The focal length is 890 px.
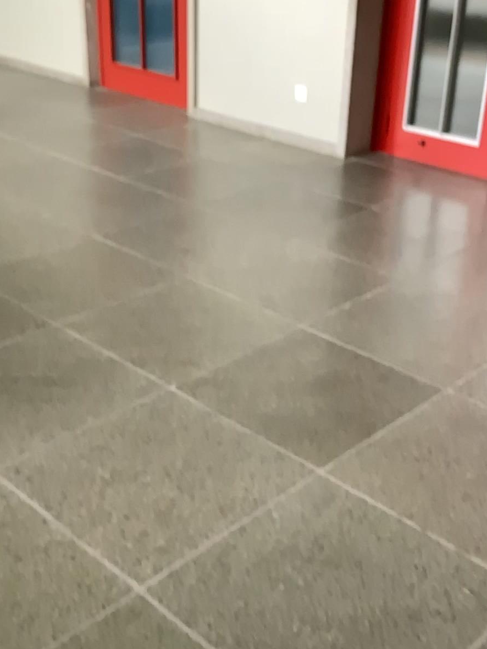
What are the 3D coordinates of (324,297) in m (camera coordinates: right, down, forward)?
(0.34, -0.11, 3.72)

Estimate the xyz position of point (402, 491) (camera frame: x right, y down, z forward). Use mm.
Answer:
(456, 479, 2567)

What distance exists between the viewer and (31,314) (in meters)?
3.49

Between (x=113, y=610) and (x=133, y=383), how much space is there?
1.04 m

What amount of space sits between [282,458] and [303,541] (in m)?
0.37

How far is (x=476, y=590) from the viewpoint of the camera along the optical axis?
2.21 metres

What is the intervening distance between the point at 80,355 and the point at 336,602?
1.44 m

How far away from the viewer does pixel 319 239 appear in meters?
4.33

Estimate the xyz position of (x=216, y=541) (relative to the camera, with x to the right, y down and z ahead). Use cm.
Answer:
(-7, 57, 236)

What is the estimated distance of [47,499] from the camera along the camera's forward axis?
2.50 meters

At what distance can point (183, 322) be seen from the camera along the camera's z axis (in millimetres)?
3469

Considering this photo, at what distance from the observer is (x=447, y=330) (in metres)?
3.48

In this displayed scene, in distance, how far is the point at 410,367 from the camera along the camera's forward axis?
321cm

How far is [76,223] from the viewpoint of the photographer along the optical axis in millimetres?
4415

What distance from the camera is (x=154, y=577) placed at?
2.23 m
